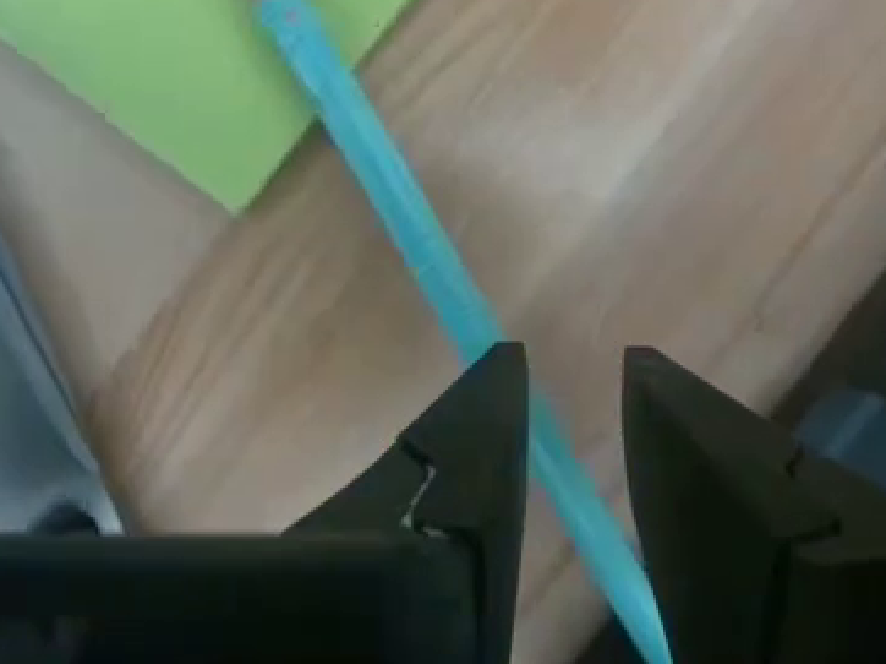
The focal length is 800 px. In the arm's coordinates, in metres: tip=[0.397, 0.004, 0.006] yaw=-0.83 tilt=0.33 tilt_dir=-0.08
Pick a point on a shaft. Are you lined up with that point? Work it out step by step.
Shaft: pixel (446, 285)
Going straight down, the gripper lands at: (534, 334)
Error right in the image: about -0.015 m
Error up in the image: about 0.010 m
Image right, in the arm's axes = (cos(yaw), sin(yaw)) = (cos(-0.83), sin(-0.83)) = (0.675, -0.738)
Image up, in the arm's axes = (-sin(yaw), cos(yaw)) = (0.738, 0.675)
Move = error right * image right + error up * image up = -0.015 * (0.675, -0.738) + 0.010 * (0.738, 0.675) = (-0.003, 0.018) m
Target = tip + move = (0.397, 0.004) + (-0.003, 0.018) = (0.394, 0.022) m
Distance to move = sqrt((-0.003)^2 + 0.018^2) = 0.018 m
Lined up (within 0.02 m)? 0.018 < 0.02, so yes
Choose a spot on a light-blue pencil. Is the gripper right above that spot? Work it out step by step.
Light-blue pencil: pixel (375, 160)
Going straight down, the gripper lands at: (534, 334)
Error right in the image: about -0.025 m
Error up in the image: about 0.029 m
Image right, in the arm's axes = (cos(yaw), sin(yaw)) = (cos(-0.83), sin(-0.83)) = (0.675, -0.738)
Image up, in the arm's axes = (-sin(yaw), cos(yaw)) = (0.738, 0.675)
Move = error right * image right + error up * image up = -0.025 * (0.675, -0.738) + 0.029 * (0.738, 0.675) = (0.005, 0.038) m
Target = tip + move = (0.397, 0.004) + (0.005, 0.038) = (0.402, 0.042) m
Distance to move = sqrt(0.005^2 + 0.038^2) = 0.038 m
Lined up (within 0.02 m)? 0.038 >= 0.02, so no
